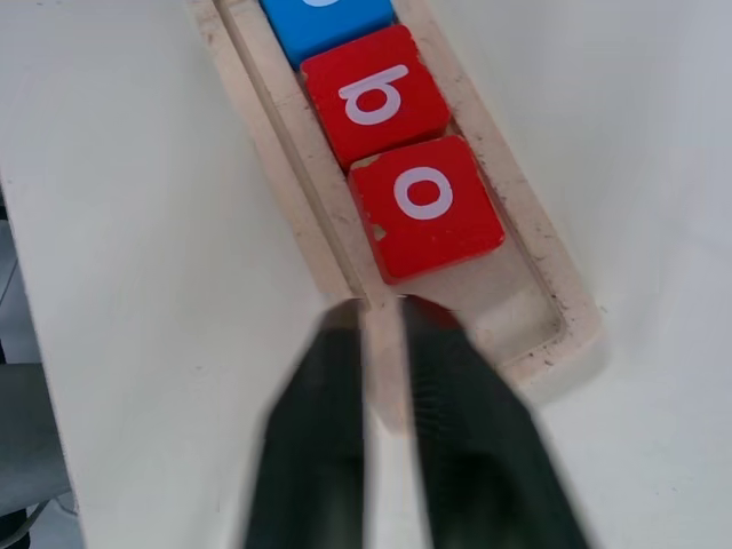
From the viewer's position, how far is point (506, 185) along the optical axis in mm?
116

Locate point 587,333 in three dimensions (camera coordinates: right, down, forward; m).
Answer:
(0.055, 0.014, 0.109)

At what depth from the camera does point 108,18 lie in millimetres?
152

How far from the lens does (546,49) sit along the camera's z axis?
0.131m

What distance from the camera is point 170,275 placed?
5.34 inches

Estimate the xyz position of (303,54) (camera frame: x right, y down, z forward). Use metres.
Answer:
(-0.015, -0.058, 0.119)

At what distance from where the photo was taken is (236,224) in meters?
0.137

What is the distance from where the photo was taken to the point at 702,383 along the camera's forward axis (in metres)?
0.115

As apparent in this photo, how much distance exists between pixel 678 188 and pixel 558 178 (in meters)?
0.033

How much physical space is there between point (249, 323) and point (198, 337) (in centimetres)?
1.6

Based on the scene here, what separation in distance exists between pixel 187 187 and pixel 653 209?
136mm

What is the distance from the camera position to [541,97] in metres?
0.130

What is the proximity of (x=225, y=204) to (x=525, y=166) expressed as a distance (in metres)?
0.089

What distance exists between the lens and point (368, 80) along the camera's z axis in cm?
11.4

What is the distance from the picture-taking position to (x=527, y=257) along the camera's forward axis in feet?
0.373

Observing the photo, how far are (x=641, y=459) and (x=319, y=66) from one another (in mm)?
130

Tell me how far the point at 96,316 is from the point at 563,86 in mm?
153

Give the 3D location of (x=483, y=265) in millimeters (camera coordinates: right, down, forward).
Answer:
(31, -2, 115)
